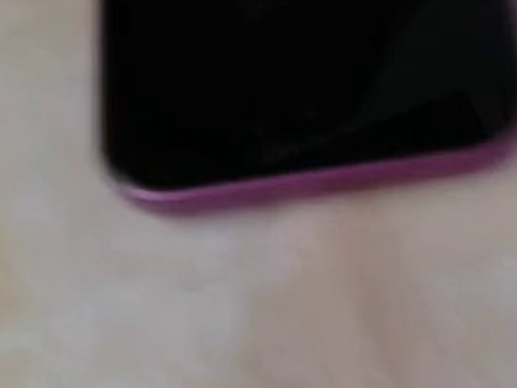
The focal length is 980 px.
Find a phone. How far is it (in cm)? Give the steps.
Location: (309, 12)
Edge pixels: (103, 12), (516, 12)
Apparent size = 516 - 103 = 413 px
True size ≈ 7.4 cm
Distance from the camera = focal length × true size / apparent size = 980 × 7.4 / 413 = 17.6 cm
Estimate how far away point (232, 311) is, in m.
0.156
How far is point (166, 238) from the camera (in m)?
0.161
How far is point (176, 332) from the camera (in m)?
0.156
